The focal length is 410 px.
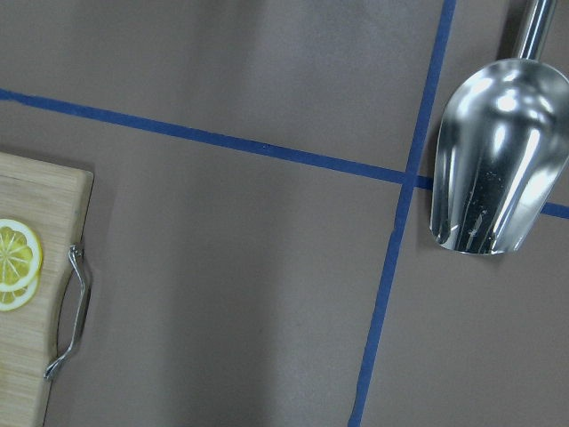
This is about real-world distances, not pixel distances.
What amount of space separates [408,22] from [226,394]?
13.62 inches

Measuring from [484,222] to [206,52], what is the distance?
0.27 metres

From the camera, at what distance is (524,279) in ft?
1.10

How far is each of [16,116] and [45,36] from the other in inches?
2.87

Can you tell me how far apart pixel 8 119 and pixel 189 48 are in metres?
0.17

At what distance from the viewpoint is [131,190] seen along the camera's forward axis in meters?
0.35

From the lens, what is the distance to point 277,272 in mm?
346

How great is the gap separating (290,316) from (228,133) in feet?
0.53

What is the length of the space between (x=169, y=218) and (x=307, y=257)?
0.399 ft

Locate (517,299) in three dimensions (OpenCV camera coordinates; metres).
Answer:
(0.190, 0.071, 0.336)

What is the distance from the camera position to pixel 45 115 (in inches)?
13.93

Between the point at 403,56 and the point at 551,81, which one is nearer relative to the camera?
the point at 551,81

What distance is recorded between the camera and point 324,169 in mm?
343

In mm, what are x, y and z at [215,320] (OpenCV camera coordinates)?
(-59, 92, 349)

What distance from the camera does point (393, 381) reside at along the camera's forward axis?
0.34m

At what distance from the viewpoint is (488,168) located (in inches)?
12.20

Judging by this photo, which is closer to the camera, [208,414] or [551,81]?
[551,81]

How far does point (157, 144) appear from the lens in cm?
34.9

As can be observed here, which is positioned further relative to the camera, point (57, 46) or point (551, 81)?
point (57, 46)

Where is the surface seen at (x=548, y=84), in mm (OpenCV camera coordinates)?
(187, -90, 291)

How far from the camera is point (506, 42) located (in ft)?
1.10
